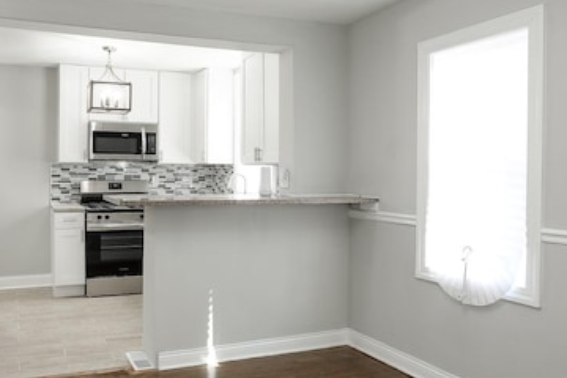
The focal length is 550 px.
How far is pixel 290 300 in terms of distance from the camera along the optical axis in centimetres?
419

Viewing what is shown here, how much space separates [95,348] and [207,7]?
265 centimetres

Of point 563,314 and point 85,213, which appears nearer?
point 563,314

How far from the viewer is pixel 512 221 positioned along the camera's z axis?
305cm

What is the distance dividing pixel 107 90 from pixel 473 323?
3.86 meters

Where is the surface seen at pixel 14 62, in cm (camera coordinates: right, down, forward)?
(-296, -140, 587)

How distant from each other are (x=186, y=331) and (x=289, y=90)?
1.93 m

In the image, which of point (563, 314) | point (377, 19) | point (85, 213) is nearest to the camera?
point (563, 314)

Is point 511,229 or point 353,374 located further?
point 353,374

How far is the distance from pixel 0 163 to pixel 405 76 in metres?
4.63

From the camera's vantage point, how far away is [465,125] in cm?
333

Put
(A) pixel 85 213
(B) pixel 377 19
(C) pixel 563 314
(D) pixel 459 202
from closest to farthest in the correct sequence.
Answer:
(C) pixel 563 314
(D) pixel 459 202
(B) pixel 377 19
(A) pixel 85 213

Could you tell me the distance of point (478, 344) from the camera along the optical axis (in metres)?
3.25

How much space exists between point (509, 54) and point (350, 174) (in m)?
1.62

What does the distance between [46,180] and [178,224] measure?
3.23 metres

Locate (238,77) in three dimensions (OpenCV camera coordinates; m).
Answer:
(-0.51, -1.24, 6.11)

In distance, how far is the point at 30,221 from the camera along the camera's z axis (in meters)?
6.19

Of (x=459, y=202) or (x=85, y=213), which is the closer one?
(x=459, y=202)

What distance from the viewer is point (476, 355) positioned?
3259 millimetres

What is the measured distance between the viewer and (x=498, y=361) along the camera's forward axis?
3117mm

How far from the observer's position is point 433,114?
3.58 meters

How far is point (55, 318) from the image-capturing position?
16.2 feet

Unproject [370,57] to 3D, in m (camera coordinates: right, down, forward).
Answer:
(0.64, -0.98, 4.16)
